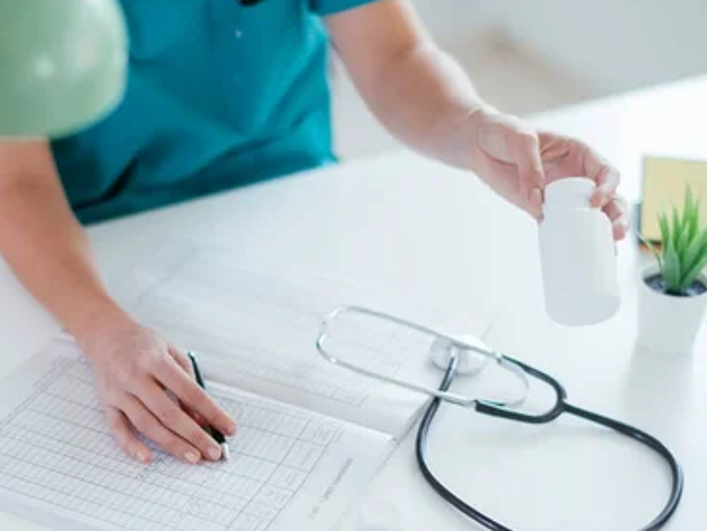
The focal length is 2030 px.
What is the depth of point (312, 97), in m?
1.738
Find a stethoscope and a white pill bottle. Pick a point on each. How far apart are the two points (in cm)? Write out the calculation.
Stethoscope: pixel (506, 410), depth ≈ 133.4 cm
White pill bottle: pixel (577, 256), depth ≈ 131.0 cm
Gap across the image ≈ 10.8 cm
Depth gap = 133.4 - 131.0 = 2.4 cm
Distance = sqrt(gap across the image^2 + depth gap^2) = sqrt(10.8^2 + 2.4^2) = 11.1 cm
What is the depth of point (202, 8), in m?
1.619
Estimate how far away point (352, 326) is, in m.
1.450
